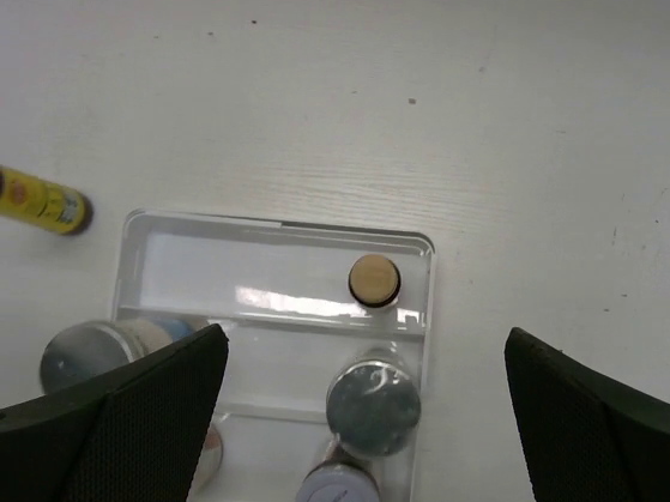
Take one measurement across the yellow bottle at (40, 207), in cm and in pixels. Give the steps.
True span ≈ 3.7 cm
Edges: (35, 225), (49, 183)
Apparent span = √((49 - 35)² + (225 - 183)²) = 44 px
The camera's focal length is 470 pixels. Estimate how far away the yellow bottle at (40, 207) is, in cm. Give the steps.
Distance = focal length × true span / apparent span = 470 × 3.7 / 44 = 39.5 cm
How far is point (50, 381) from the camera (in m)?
0.28
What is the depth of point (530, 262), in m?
0.44
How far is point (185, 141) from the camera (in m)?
0.45
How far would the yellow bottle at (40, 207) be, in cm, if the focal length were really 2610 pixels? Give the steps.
Distance = focal length × true span / apparent span = 2610 × 3.7 / 44 = 219.5 cm
